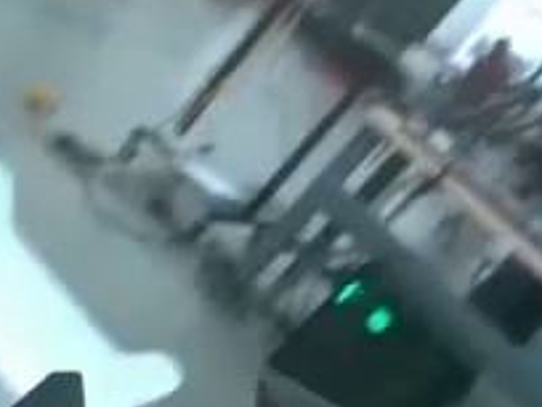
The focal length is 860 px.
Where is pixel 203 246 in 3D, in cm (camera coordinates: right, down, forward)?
(-27.1, 16.6, 336.5)

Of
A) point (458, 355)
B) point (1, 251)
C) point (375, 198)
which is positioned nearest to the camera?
point (1, 251)

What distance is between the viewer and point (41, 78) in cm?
372.2

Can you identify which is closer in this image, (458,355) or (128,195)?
(458,355)

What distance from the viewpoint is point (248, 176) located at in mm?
3406

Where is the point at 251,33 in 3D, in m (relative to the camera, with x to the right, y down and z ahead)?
(-0.094, -0.657, 3.459)

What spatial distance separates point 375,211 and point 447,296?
40.2 centimetres

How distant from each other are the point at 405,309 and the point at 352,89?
0.885 m

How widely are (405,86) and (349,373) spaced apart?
107.7cm

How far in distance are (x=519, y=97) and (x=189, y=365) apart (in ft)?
5.417

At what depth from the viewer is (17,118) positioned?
3.222m

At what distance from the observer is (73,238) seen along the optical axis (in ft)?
9.022

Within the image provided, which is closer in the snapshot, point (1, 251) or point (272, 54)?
point (1, 251)

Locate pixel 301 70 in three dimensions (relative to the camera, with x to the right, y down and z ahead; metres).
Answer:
(0.096, -0.495, 3.374)

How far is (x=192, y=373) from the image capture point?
2587mm

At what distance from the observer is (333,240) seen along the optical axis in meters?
3.199

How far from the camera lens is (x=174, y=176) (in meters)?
3.471

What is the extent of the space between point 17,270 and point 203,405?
202.0 cm

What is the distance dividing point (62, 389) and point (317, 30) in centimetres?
328.7

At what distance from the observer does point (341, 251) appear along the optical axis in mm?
3182

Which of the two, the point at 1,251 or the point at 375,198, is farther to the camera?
the point at 375,198

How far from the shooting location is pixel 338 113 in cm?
332.5

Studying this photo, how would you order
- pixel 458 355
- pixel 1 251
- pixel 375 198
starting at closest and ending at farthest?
pixel 1 251, pixel 458 355, pixel 375 198
